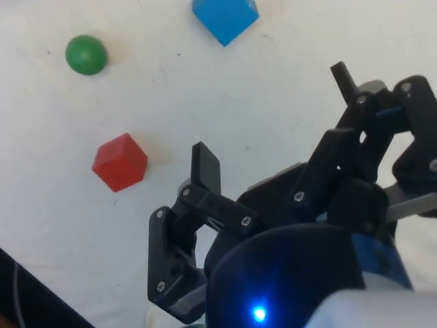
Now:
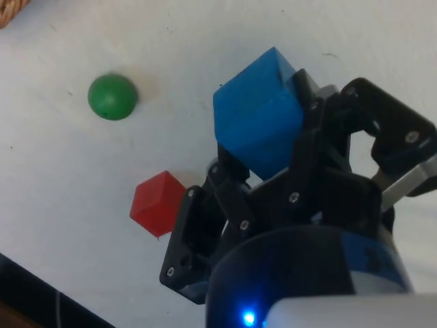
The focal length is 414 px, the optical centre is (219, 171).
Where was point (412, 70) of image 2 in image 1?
[330, 54]
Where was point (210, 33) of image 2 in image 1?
[173, 8]
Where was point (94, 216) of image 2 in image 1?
[56, 177]
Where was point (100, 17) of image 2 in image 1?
out of view
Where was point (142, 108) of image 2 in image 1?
[110, 71]
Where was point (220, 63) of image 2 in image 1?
[180, 35]
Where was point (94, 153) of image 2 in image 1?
[63, 111]
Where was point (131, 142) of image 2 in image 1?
[98, 102]
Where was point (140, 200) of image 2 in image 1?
[102, 156]
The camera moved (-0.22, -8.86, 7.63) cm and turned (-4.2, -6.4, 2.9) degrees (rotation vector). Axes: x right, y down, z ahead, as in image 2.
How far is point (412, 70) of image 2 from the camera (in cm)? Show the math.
In image 1: (330, 54)
Lens distortion: small
With the camera's turn undone = (330, 54) rotated by (4.2, 6.4, -2.9) degrees = (377, 8)
Parallax in y = 8 − 70 = -62 px
Pixels from centre = 8 − 171 = -163 px
Depth = (focal length × move down − pixels from centre × move ahead) / parallax = (414 × (-8.86) − (-163) × 7.63) / (-62) = (-3668.04 − (-1243.69)) / (-62) = -2424.35 / (-62) = 39.1 cm
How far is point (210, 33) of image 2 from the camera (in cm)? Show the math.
In image 1: (173, 8)
Lens distortion: small
With the camera's turn undone = (173, 8) rotated by (4.2, 6.4, -2.9) degrees = (210, -25)
Parallax in y = -25 − 33 = -58 px
Pixels from centre = -25 − 171 = -196 px
Depth = (focal length × move down − pixels from centre × move ahead) / parallax = (414 × (-8.86) − (-196) × 7.63) / (-58) = (-3668.04 − (-1495.48)) / (-58) = -2172.56 / (-58) = 37.5 cm
